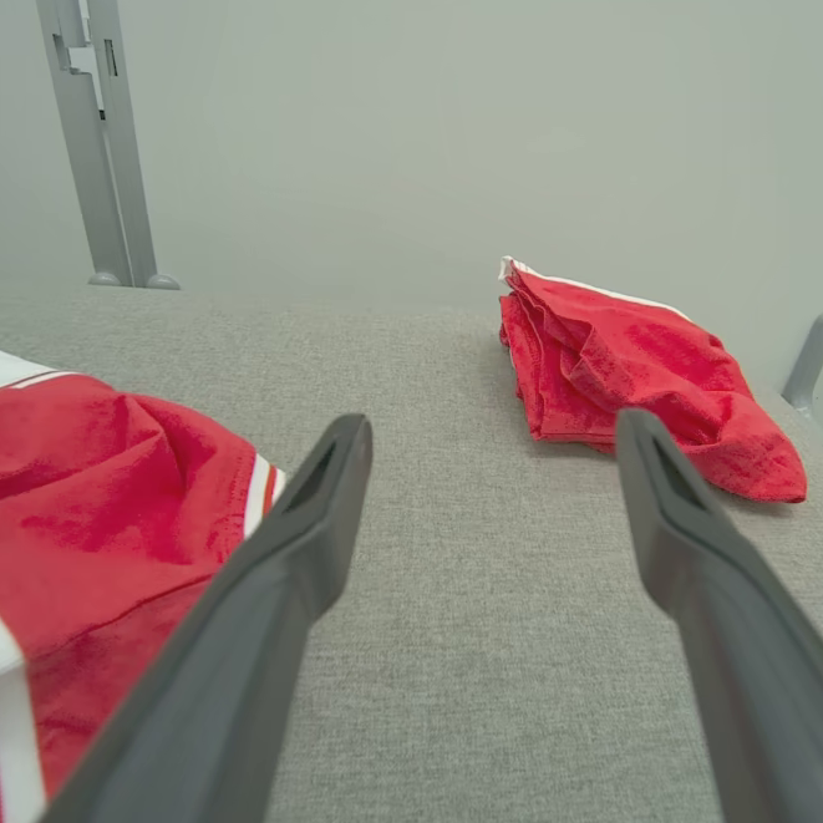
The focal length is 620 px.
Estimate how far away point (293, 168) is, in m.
0.726
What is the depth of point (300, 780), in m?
0.180
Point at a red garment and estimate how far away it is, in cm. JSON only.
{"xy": [611, 354], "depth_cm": 29.5}
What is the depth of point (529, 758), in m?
0.194
